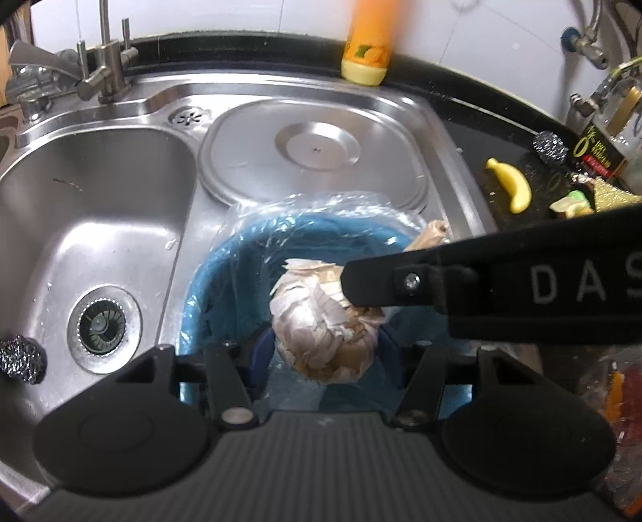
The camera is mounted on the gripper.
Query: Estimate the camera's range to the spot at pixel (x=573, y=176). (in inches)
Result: 13.1
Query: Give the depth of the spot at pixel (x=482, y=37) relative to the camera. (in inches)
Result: 11.3
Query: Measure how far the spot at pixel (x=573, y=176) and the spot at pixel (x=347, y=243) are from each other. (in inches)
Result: 16.3
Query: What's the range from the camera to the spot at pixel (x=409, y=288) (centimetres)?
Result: 8.7
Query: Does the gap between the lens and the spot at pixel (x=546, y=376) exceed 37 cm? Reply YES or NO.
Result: NO
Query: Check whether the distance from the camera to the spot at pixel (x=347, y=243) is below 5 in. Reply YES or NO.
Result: NO
